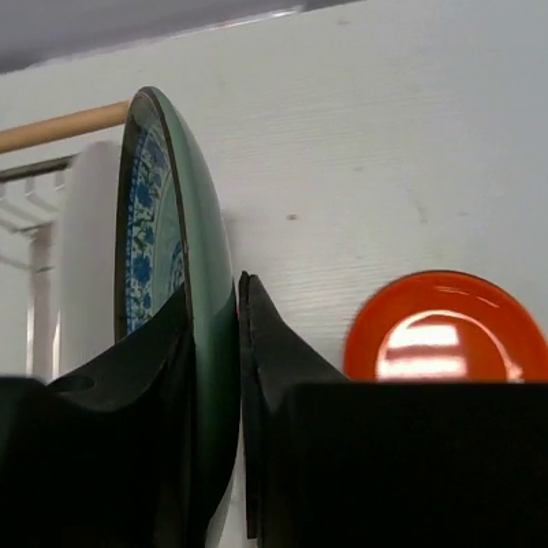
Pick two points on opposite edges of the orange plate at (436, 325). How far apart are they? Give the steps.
Real size ≈ 13.3 cm
Edge pixels: (353, 325), (536, 325)
Size in the image = 536 − 353 = 183 px
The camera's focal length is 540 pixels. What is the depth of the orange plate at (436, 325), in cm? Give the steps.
Depth = focal length × real size ÷ size in the image = 540 × 13.3 ÷ 183 = 39.2 cm
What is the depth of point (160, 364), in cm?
8.4
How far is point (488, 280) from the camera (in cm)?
42.7
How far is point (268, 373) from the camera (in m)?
0.080
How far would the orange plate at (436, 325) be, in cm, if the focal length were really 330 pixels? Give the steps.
Depth = focal length × real size ÷ size in the image = 330 × 13.3 ÷ 183 = 24.0 cm
